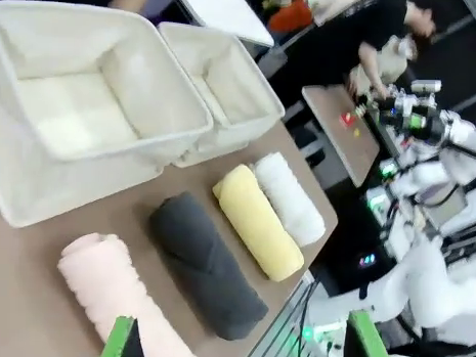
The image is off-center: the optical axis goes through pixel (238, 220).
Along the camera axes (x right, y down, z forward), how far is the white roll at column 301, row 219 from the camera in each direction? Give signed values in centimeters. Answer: (12.9, -0.3, 74.3)
